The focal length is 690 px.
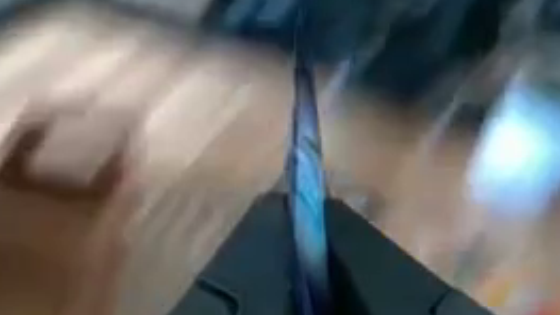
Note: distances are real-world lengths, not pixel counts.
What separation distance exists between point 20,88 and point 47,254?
270mm

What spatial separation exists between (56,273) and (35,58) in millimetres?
342

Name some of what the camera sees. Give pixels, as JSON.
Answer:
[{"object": "thin dark sachet", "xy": [307, 184]}]

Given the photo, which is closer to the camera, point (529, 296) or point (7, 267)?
point (7, 267)

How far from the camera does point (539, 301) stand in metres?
0.469

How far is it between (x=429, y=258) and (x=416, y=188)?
0.302 feet

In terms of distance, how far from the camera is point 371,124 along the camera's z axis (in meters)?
0.647

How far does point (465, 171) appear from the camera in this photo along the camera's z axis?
60.6 cm

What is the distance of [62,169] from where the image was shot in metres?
0.396

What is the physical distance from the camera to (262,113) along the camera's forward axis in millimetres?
617

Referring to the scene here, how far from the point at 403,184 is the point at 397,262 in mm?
485

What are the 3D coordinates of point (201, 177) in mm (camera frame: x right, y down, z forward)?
(-58, 14, 507)

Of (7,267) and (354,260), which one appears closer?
(354,260)

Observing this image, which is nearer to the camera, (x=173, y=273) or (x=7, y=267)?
(x=7, y=267)

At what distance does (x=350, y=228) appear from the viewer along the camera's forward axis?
94 millimetres

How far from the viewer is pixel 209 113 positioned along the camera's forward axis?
0.597m

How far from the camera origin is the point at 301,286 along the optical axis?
7.9cm

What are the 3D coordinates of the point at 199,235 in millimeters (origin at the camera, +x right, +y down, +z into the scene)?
(-52, 49, 444)
